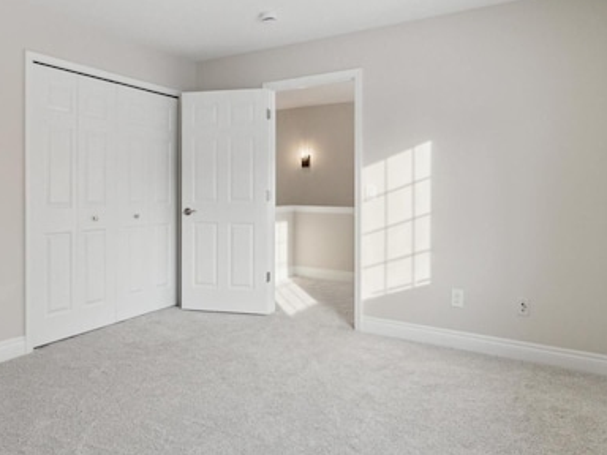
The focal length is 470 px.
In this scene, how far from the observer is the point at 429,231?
11.7ft

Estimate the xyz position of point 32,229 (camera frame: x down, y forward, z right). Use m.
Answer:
(0.02, 3.13, -1.91)

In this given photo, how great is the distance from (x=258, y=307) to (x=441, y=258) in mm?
1653

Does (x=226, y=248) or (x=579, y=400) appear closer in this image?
(x=579, y=400)

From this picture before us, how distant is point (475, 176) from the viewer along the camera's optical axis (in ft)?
11.1

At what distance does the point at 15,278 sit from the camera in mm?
3046

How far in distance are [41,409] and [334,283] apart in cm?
393

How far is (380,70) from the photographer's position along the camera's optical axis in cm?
367

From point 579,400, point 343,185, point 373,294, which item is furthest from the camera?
point 343,185

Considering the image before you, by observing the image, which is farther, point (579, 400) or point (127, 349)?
point (127, 349)

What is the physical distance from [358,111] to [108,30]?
212 cm

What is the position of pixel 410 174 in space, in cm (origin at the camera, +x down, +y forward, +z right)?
(-41, 360, 79)

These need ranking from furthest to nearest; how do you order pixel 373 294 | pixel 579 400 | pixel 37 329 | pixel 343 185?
pixel 343 185 → pixel 373 294 → pixel 37 329 → pixel 579 400

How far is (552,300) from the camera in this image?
323 cm

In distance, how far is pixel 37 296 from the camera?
3208 millimetres

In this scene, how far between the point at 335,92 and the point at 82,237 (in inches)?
153

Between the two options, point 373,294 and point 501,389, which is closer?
point 501,389

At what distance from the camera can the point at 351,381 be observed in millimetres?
2864

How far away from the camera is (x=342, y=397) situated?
2.64m

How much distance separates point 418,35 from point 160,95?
2.33 metres

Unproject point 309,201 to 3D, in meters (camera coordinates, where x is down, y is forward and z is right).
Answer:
(-0.42, 7.29, 0.06)

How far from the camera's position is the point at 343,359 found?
10.6 feet

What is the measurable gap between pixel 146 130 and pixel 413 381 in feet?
9.79
